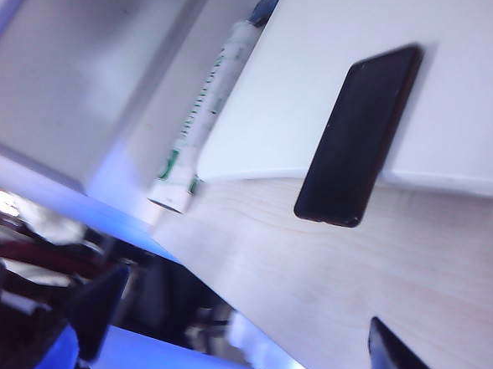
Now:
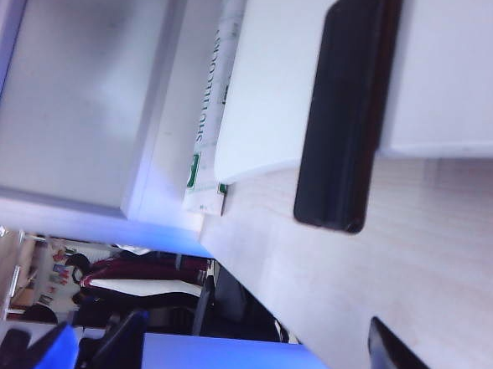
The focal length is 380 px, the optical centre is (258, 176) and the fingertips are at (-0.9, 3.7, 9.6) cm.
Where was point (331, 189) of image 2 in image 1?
[337, 193]
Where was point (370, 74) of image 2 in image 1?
[385, 118]
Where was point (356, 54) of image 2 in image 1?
[375, 102]
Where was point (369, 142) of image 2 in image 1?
[377, 164]
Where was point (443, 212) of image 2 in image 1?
[407, 232]
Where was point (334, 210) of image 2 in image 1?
[337, 207]
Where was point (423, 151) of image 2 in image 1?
[417, 178]
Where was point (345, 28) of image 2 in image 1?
[367, 82]
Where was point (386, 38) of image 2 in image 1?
[402, 97]
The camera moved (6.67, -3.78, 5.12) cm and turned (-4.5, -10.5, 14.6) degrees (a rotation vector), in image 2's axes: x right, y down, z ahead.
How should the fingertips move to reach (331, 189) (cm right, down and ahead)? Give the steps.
Match in image 1: (337, 193)
Lens distortion: small
Corrected for the turn = (337, 193) rotated by (4.5, 10.5, -14.6) degrees = (411, 133)
Shift in x = 411 - 331 = 80 px
Pixels from centre = 411 - 258 = 153 px
Depth = (focal length * move right - pixels from centre * move ahead) / shift = (380 * 6.67 - 153 * 5.12) / 80 = (2534.6 - 783.36) / 80 = 1751.24 / 80 = 21.9 cm
Right of the camera = (x - centre x) * depth / focal length = (331 - 258) * 21.9 / 380 = 4.2 cm
Down from the camera = (y - centre y) * depth / focal length = (189 - 176) * 21.9 / 380 = 0.7 cm
From the fingertips = (right, down, depth) - fingertips = (4.2, 0.7, 21.9) - (-0.9, 3.7, 9.6) = (5.1, -3.0, 12.3) cm
Would closing now pinch that exact spot? no
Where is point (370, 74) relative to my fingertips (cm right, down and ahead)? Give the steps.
Match in image 1: (385, 118)
Lens distortion: small
Corrected for the turn = (385, 118) rotated by (4.5, 10.5, -14.6) degrees = (446, 38)
Shift in x = 446 - 370 = 76 px
Pixels from centre = 446 - 258 = 188 px
Depth = (focal length * move right - pixels from centre * move ahead) / shift = (380 * 6.67 - 188 * 5.12) / 76 = (2534.6 - 962.56) / 76 = 1572.04 / 76 = 20.7 cm
Right of the camera = (x - centre x) * depth / focal length = (370 - 258) * 20.7 / 380 = 6.1 cm
Down from the camera = (y - centre y) * depth / focal length = (74 - 176) * 20.7 / 380 = -5.6 cm
From the fingertips = (right, down, depth) - fingertips = (6.1, -5.6, 20.7) - (-0.9, 3.7, 9.6) = (7.0, -9.3, 11.1) cm
Would closing now pinch that exact spot? no
